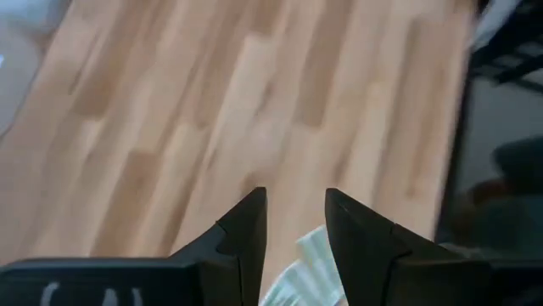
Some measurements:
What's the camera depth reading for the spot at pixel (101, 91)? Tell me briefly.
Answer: From the viewpoint of this photo, the spot at pixel (101, 91) is 13.0 inches away.
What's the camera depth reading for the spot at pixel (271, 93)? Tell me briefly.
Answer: From the viewpoint of this photo, the spot at pixel (271, 93) is 14.1 inches away.
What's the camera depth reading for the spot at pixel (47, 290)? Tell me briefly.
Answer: From the viewpoint of this photo, the spot at pixel (47, 290) is 1.3 inches away.
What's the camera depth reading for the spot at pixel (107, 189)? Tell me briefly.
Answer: From the viewpoint of this photo, the spot at pixel (107, 189) is 12.5 inches away.
